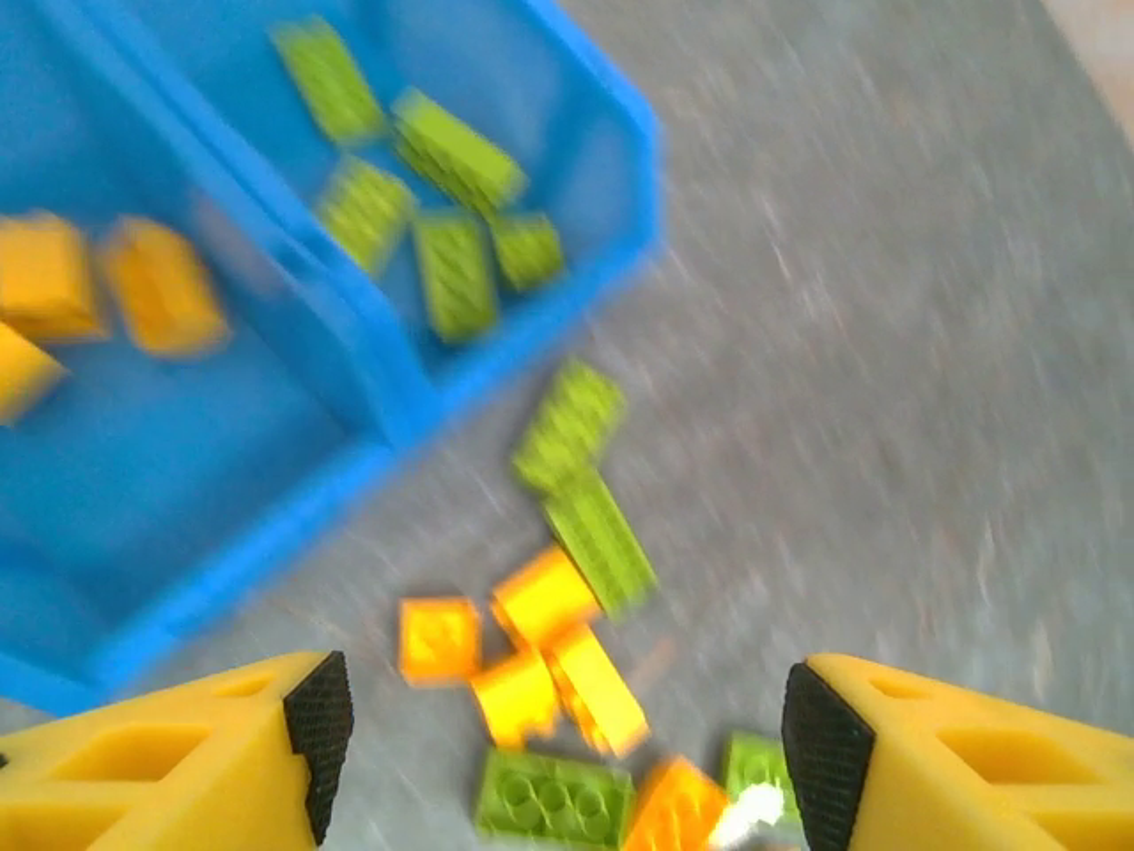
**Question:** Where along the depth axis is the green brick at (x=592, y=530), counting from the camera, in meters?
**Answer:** 0.329 meters.

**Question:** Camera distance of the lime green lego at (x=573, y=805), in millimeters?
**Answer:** 297 millimeters.

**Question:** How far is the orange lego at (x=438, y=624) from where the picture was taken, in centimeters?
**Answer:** 30.8 centimeters.

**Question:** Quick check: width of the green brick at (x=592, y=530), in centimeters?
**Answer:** 3.1 centimeters.

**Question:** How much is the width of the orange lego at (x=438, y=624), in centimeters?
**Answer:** 3.4 centimeters.

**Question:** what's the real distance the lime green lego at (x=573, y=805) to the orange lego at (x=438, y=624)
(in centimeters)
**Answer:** 9.6 centimeters.

